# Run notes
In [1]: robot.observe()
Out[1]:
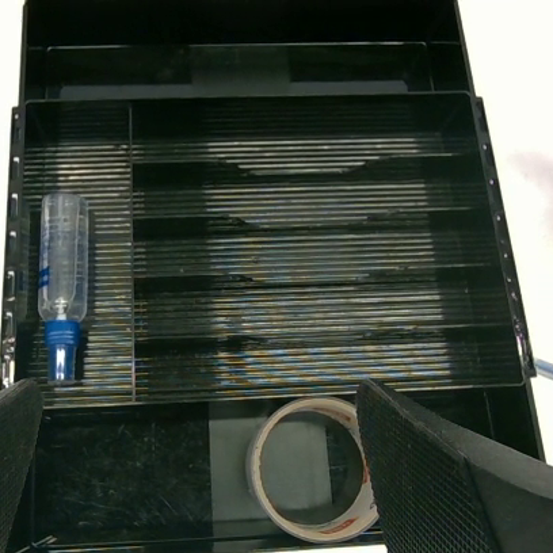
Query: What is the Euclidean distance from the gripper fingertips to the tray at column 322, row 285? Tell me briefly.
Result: Roughly 25.2 cm.
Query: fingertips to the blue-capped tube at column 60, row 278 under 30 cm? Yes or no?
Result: yes
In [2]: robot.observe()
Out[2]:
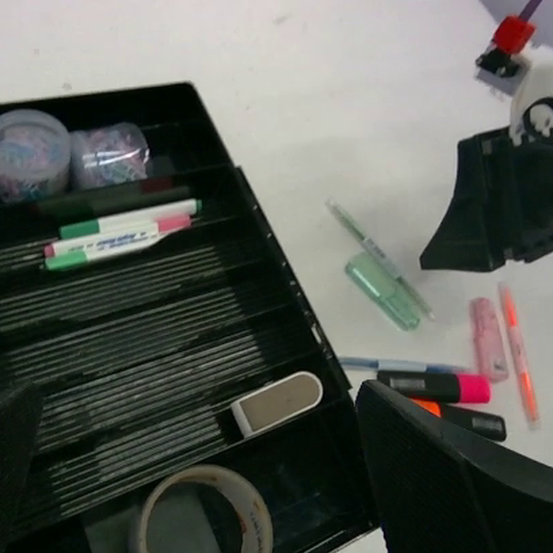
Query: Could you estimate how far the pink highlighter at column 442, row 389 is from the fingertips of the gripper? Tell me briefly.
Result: 36.5 cm.
